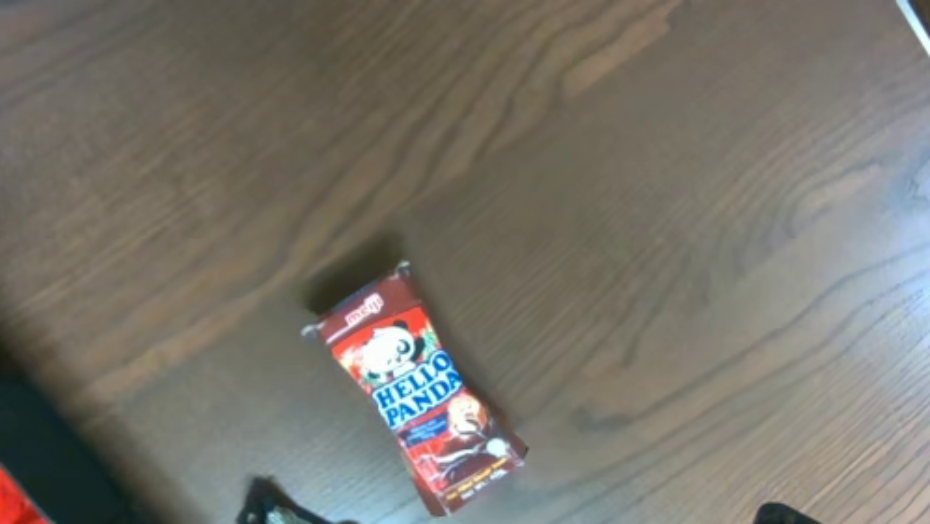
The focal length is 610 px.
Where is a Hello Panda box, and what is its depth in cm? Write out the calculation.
Pixel: (463, 450)
Endpoints: (356, 294), (483, 487)
Size in the image = sqrt((483 - 356)^2 + (487 - 294)^2) = 231 px
Real size ≈ 13.9 cm
Depth = focal length * real size / size in the image = 610 * 13.9 / 231 = 36.7 cm
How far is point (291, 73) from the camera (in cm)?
39.9
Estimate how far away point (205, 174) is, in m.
0.391
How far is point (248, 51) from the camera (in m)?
0.395
